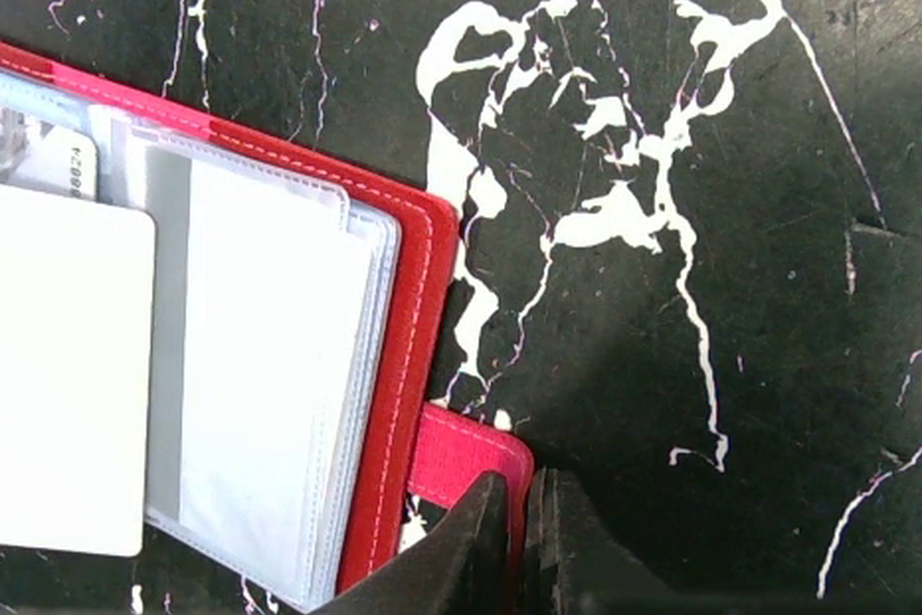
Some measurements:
With 9 cm more along my pointing direction, would I still be short of the card at x=40, y=279? Return a boolean. Answer: false
Is the outer red cover at x=428, y=220 further left than the gripper is? Return a boolean. Answer: true
How far ahead of the fingertips is the outer red cover at x=428, y=220, measured along the gripper's pointing direction? Reply in plain English. Answer: About 3.3 cm along the axis.
how much do we shift the wrist sideways to center the fingers on the card at x=40, y=279
Reply in plain English. Answer: Something like 10.1 cm to the left.
